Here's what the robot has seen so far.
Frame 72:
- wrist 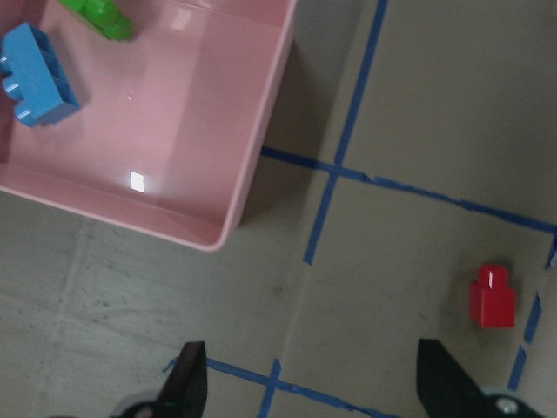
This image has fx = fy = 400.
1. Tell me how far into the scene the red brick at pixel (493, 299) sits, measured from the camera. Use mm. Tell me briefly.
I'd estimate 384 millimeters.
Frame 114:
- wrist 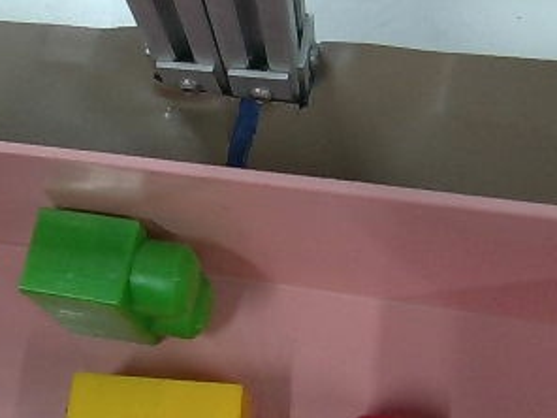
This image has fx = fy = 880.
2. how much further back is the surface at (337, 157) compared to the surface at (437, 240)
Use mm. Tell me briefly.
Approximately 89 millimeters.
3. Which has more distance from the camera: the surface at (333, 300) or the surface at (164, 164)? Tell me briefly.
That's the surface at (333, 300).
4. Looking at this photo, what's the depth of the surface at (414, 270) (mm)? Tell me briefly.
It's 311 millimeters away.
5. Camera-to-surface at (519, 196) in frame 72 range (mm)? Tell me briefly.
It's roughly 411 millimeters from the lens.
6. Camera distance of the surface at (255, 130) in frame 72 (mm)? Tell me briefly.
Its depth is about 329 millimeters.
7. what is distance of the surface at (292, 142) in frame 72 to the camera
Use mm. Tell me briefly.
About 428 millimeters.
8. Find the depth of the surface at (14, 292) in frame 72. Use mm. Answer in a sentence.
The camera is 456 millimeters from the surface at (14, 292) in frame 72.
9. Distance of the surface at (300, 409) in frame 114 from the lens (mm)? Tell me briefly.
Maybe 339 millimeters.
